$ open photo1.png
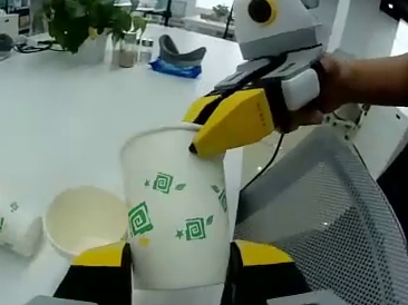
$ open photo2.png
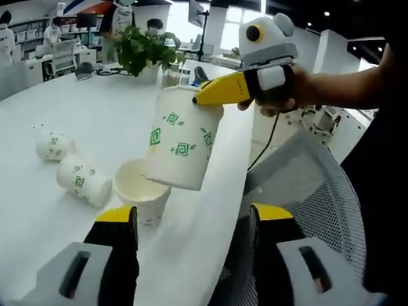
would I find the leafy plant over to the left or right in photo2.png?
left
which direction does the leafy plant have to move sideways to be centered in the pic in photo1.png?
right
